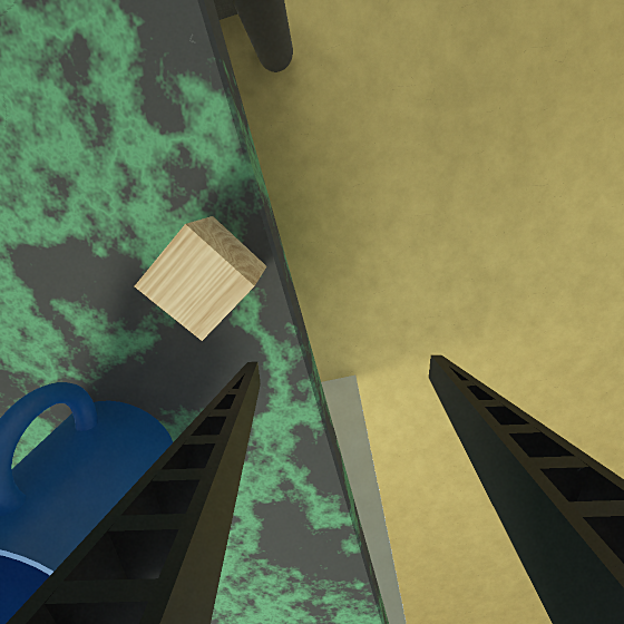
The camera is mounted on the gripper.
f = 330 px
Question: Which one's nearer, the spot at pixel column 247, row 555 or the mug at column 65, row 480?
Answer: The mug at column 65, row 480

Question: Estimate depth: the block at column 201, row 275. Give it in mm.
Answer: 131 mm

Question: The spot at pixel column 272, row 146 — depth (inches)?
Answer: 35.3 in

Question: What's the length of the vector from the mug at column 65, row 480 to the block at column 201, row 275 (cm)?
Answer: 11.2 cm

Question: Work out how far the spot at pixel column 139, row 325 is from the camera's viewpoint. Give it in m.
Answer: 0.177 m

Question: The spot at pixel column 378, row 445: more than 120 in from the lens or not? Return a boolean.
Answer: False

